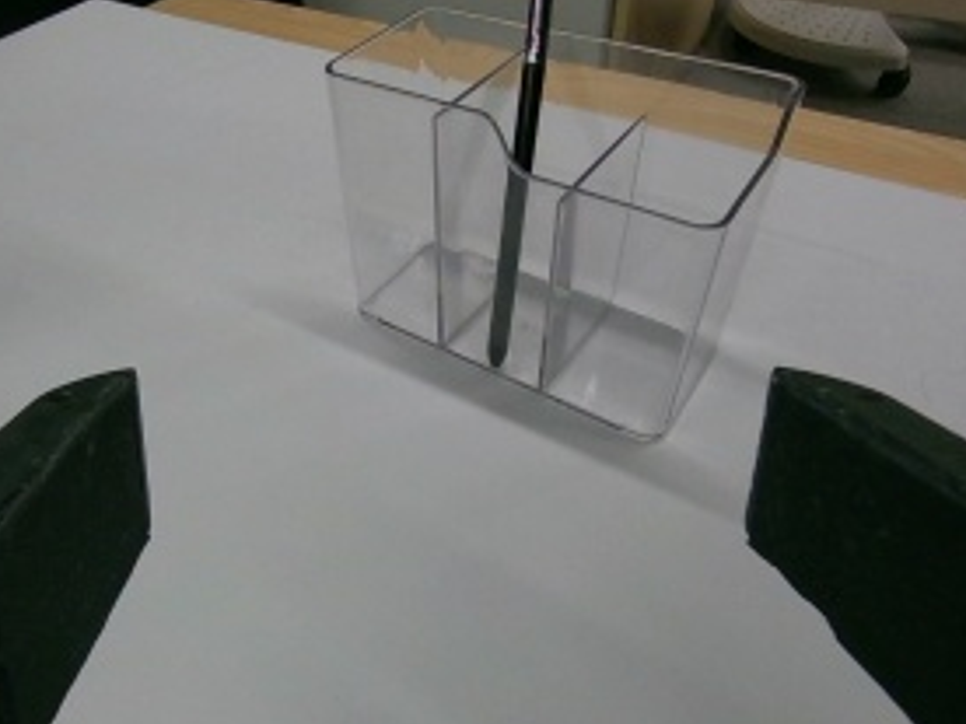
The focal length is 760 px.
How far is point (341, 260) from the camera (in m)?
0.334
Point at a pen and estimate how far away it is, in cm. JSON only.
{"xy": [537, 19], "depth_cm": 23.8}
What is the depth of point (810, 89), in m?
1.615
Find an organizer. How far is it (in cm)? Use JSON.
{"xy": [663, 127], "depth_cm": 24.0}
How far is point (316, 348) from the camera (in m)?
0.294
